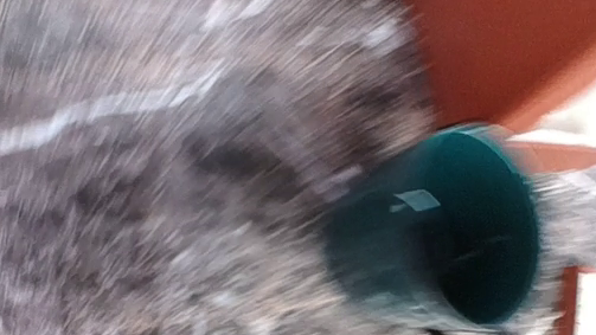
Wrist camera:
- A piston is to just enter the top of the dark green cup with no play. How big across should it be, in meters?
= 0.077
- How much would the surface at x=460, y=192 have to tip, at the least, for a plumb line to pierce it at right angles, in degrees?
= 90
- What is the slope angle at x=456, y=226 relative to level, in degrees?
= 85
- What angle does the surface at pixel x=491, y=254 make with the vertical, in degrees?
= 3
